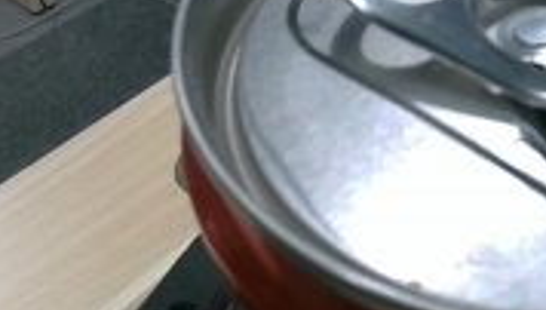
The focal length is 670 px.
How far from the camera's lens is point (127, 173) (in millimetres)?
403

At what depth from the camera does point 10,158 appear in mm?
1371

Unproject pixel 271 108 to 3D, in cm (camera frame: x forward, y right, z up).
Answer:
(7.1, 0.0, 0.5)

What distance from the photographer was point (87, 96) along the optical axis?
1462 mm

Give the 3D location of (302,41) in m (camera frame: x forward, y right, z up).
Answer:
(0.076, 0.003, 0.013)

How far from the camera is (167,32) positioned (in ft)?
5.178

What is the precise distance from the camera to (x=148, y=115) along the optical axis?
1.426ft

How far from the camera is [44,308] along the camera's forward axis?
34.9cm

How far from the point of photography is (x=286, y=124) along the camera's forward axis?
0.070 m

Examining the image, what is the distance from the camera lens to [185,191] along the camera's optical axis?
38.7cm

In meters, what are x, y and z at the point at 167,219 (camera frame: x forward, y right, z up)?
(0.376, -0.054, -0.035)

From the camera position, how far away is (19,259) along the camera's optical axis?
372 millimetres
